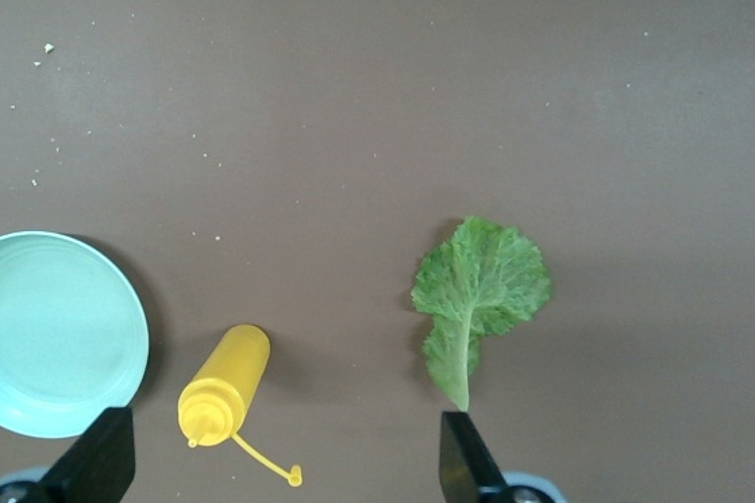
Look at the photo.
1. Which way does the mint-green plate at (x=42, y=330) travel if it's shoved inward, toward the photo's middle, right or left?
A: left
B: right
B: right
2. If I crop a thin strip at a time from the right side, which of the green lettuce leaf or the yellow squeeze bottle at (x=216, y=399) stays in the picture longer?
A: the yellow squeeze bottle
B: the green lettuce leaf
A: the yellow squeeze bottle
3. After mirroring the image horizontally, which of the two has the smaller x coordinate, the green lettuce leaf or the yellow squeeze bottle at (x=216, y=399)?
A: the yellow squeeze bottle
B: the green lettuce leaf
B: the green lettuce leaf
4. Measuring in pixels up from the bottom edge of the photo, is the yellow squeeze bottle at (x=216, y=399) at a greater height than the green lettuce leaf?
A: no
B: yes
A: no
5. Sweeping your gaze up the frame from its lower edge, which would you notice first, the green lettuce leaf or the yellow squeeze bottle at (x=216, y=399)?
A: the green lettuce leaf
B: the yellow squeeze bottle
B: the yellow squeeze bottle
